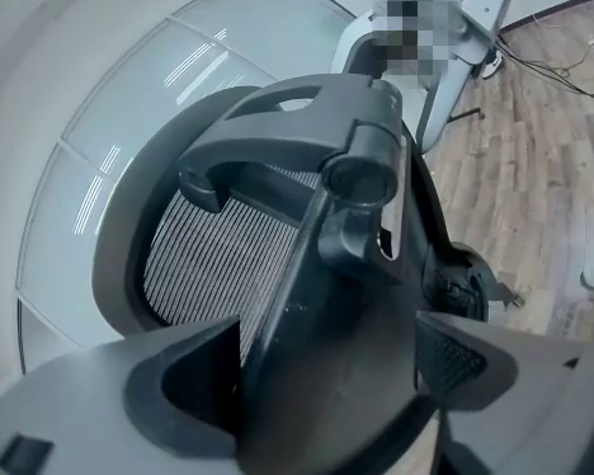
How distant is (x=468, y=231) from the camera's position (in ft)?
2.657

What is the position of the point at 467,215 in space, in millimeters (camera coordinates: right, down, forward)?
(995, -115, 849)

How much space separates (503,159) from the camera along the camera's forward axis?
698 millimetres

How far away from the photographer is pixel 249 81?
0.956m

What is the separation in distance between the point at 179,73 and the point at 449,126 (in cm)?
212.3

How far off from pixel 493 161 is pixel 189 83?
1.930 metres

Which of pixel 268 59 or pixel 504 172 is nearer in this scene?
pixel 504 172

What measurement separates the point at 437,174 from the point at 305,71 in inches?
49.32

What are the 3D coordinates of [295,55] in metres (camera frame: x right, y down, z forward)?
(-0.065, -1.245, 0.994)

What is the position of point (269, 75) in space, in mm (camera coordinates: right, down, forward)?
(-211, -1013, 980)

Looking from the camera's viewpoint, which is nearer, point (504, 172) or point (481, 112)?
point (504, 172)

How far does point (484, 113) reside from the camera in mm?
889

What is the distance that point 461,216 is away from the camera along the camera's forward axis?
0.886 m

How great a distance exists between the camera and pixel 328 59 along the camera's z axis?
1059 millimetres

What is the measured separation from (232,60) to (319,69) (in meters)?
0.592

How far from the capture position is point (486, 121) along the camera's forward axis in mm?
859

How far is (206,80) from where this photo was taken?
888 millimetres

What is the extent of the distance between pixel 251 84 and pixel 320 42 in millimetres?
694

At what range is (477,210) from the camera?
0.794 metres

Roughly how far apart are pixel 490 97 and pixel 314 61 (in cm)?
152.7
